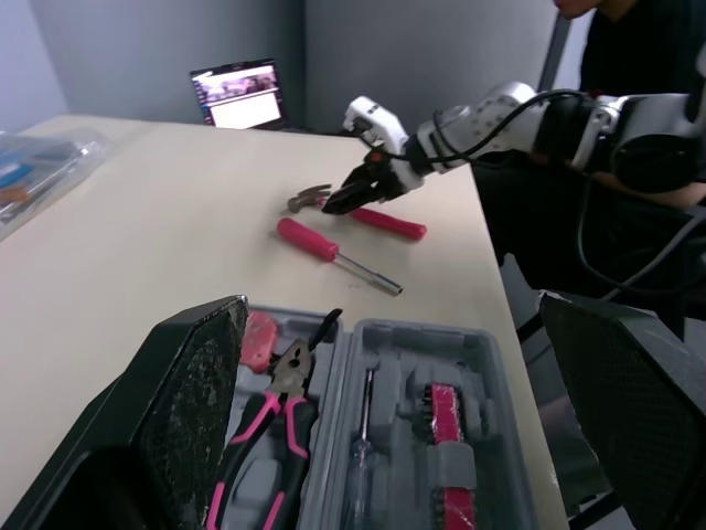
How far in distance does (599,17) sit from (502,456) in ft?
2.84

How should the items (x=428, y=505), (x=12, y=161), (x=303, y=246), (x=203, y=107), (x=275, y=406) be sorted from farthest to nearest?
1. (x=203, y=107)
2. (x=12, y=161)
3. (x=303, y=246)
4. (x=275, y=406)
5. (x=428, y=505)

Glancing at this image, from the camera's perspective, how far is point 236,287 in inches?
16.29

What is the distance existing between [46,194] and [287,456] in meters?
0.49

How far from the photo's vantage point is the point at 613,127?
352mm

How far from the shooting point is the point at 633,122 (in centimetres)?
33.6

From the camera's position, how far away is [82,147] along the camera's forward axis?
59.3 cm

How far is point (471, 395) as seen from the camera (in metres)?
0.31

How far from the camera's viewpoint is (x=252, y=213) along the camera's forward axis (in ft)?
1.74

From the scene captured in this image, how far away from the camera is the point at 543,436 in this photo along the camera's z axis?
0.30 metres

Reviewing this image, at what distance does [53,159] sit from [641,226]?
994mm

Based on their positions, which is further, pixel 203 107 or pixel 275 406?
pixel 203 107

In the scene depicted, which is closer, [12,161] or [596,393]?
[596,393]

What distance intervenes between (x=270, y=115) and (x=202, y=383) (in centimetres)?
122.7

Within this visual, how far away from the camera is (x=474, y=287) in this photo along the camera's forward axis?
43.4 cm

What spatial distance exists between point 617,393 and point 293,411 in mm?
238

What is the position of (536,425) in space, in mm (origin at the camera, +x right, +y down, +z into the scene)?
(126, 111, 305)

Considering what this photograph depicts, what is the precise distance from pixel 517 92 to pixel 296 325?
11.20 inches

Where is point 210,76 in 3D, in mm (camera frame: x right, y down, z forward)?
(-346, -449, 1008)

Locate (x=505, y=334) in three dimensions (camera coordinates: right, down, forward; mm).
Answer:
(130, 58, 381)

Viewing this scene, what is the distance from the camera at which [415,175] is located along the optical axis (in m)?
0.47

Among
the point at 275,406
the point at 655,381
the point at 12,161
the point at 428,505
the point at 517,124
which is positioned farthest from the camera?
the point at 12,161

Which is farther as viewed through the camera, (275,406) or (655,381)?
(275,406)
